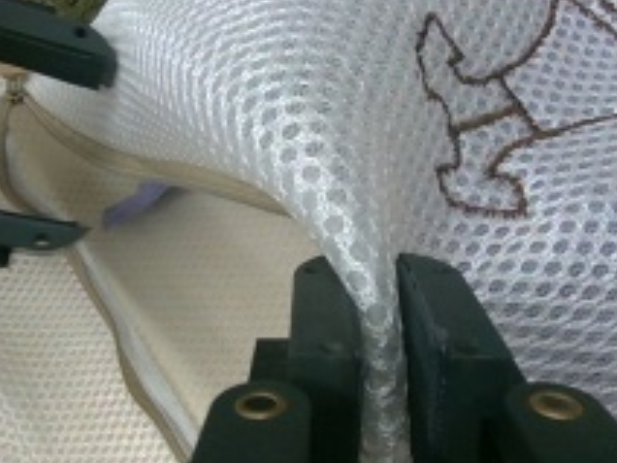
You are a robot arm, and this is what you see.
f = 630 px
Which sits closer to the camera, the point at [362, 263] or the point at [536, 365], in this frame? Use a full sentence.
When the point at [362, 263] and the point at [536, 365] are compared by distance to the camera, the closer is the point at [362, 263].

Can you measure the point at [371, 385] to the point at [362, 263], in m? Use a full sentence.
From the point at [371, 385] to the point at [362, 263] it is 0.018 m.

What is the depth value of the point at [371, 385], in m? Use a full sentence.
In this image, the depth of the point at [371, 385] is roughly 0.092 m.

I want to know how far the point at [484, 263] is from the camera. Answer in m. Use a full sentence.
From where the picture was taken, the point at [484, 263] is about 0.128 m away.

